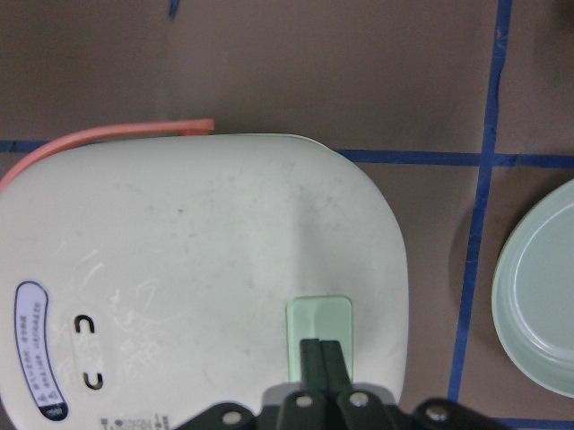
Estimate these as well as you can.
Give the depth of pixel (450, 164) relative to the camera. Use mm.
around 331 mm
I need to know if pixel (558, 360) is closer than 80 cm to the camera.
yes
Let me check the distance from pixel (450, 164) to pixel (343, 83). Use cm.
around 11 cm
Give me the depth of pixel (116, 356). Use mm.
around 167 mm
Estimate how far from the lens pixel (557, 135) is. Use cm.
around 32 cm
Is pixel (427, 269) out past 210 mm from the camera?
yes
